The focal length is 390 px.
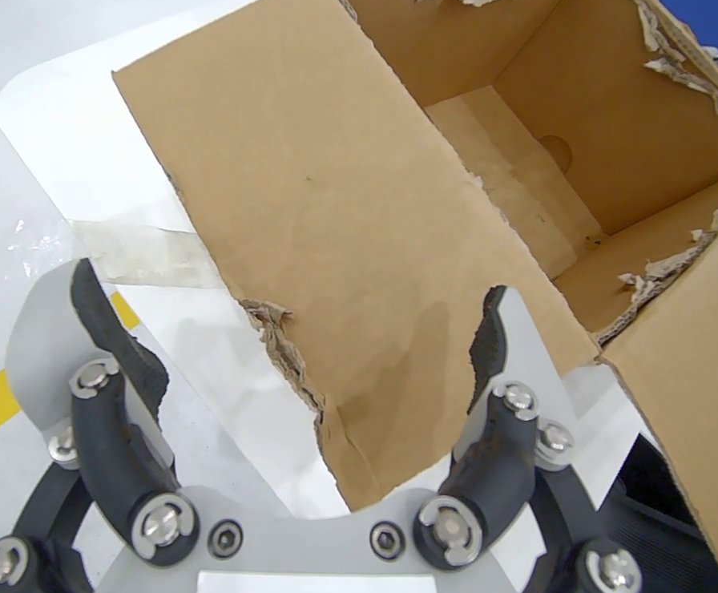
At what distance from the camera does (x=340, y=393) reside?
161 mm

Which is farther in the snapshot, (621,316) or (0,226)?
(0,226)

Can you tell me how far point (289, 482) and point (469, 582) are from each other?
0.743 ft

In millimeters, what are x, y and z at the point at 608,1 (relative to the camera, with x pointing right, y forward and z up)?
(214, 322, 250)

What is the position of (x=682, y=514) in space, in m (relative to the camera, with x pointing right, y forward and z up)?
(0.631, 0.801, -0.426)

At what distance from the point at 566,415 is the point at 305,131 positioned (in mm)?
146

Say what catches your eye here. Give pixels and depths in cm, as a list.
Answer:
- cardboard box (527, 106): 42.4 cm

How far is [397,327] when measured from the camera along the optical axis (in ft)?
0.547

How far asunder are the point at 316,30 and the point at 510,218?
28.3 cm

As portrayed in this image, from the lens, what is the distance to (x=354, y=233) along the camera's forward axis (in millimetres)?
168

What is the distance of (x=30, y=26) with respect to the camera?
3.014ft

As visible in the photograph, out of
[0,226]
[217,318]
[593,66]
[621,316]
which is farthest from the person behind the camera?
[0,226]

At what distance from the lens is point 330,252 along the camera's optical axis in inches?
6.53

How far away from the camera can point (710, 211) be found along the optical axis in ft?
0.948

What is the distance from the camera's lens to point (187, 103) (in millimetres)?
163

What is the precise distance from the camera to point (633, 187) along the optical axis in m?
0.387

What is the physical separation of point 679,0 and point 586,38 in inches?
32.46

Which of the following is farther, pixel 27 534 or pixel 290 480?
pixel 290 480
